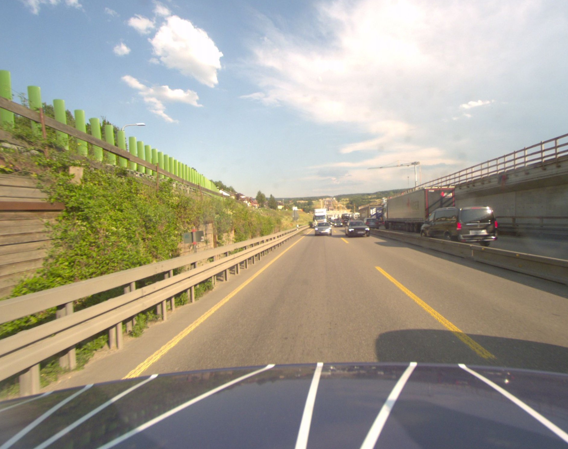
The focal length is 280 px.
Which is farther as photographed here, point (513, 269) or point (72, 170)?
point (513, 269)

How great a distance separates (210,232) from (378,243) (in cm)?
1091

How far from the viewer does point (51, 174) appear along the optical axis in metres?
4.59

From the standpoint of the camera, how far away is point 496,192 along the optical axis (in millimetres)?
22543

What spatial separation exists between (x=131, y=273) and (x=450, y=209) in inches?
915

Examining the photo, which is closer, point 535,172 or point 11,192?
point 11,192

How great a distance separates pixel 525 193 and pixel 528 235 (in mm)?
5902

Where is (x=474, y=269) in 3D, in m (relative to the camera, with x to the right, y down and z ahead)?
(5.93, 1.39, 7.80)

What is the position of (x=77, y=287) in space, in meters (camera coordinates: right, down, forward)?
(-2.95, 0.92, 4.48)

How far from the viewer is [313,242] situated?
20839 mm

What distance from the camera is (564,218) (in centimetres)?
1449

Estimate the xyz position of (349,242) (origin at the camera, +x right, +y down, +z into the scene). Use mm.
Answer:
(4644, 1285, 18495)

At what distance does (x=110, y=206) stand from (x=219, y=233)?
5800 millimetres

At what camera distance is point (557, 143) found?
50.0 ft

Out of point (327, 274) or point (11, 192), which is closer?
point (11, 192)

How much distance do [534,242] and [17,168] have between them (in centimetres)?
1909

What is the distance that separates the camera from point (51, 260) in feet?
14.5

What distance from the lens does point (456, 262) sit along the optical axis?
8.96 meters

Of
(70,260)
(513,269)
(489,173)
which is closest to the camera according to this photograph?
(70,260)

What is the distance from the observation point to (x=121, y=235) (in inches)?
208

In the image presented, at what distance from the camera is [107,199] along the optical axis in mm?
5676

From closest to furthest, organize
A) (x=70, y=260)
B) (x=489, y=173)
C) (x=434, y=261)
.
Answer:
(x=70, y=260)
(x=434, y=261)
(x=489, y=173)

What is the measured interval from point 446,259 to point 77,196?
10746 millimetres
